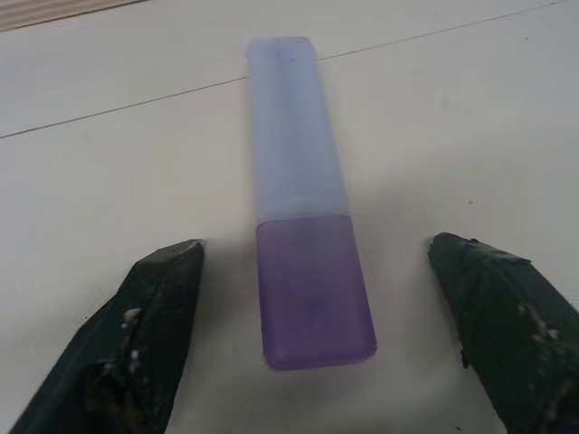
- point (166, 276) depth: 7 centimetres
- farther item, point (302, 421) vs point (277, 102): point (277, 102)
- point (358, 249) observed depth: 11 centimetres
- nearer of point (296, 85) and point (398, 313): point (398, 313)
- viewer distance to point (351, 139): 13 centimetres
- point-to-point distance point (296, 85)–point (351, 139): 3 centimetres
